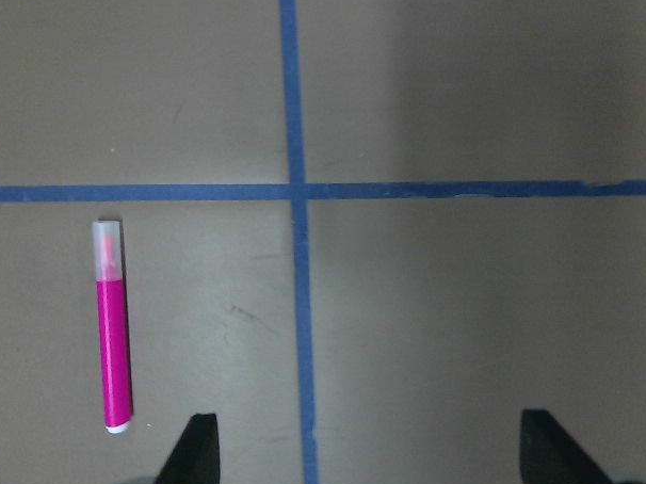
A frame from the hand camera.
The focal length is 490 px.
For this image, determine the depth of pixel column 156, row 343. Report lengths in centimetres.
32.1 cm
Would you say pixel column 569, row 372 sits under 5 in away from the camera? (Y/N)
N
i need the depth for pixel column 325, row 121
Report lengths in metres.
0.302 m
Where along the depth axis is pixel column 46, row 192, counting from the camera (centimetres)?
31.0 cm
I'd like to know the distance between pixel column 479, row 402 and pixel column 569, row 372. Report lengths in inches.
2.4 in
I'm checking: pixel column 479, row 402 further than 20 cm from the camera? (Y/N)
Y
